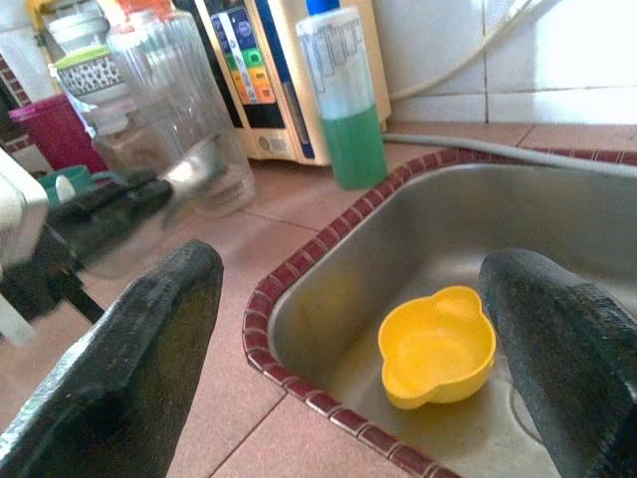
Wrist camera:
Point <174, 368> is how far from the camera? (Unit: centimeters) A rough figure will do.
about 7 cm
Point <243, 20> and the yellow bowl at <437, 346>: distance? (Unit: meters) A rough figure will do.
about 0.39 m
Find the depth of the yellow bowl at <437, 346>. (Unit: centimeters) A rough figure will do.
about 40 cm
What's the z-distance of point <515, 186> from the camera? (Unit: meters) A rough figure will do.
about 0.41 m
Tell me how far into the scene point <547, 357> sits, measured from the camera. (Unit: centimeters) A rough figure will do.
about 7 cm
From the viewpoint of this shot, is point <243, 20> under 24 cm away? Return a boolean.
false
